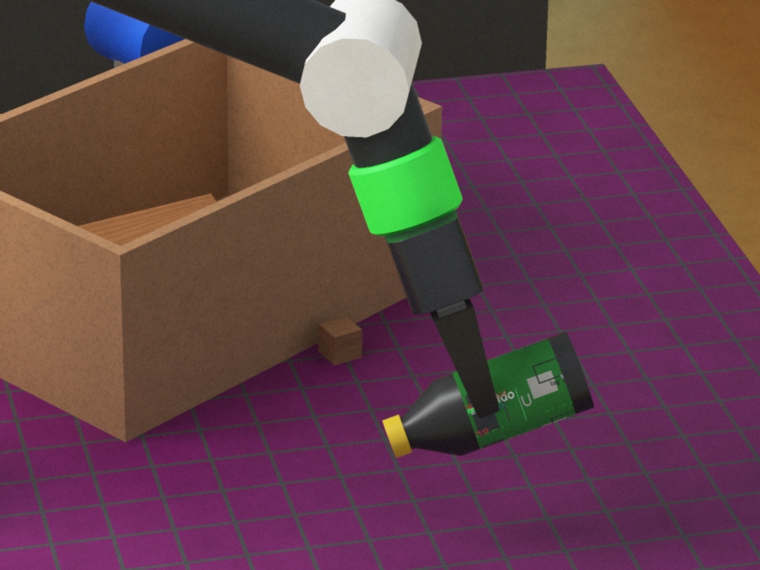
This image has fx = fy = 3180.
The block at pixel [340, 340] — how wide is it in reality in m? Number only.
Answer: 0.04
At what distance from the camera does the block at pixel [340, 340] appear in m? Number only.
Answer: 2.67
